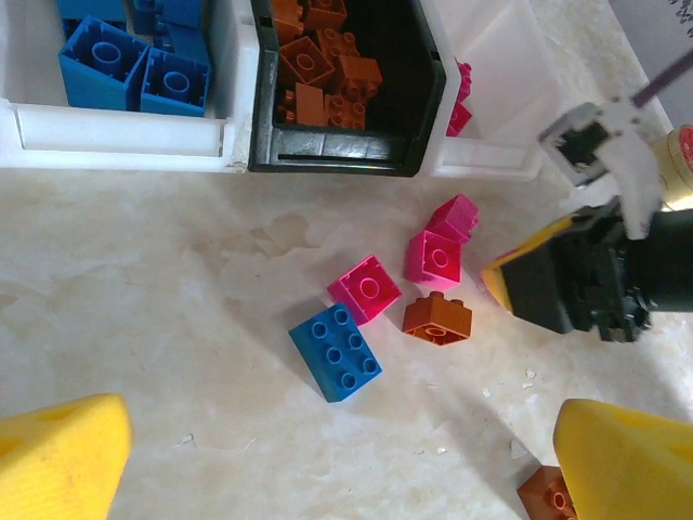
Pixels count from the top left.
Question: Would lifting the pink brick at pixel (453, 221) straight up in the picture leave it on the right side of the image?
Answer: yes

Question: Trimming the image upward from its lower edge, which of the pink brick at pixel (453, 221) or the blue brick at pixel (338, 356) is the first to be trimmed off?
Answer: the blue brick

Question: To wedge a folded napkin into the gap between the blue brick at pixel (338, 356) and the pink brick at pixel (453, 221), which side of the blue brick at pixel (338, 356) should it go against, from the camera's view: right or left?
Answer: right

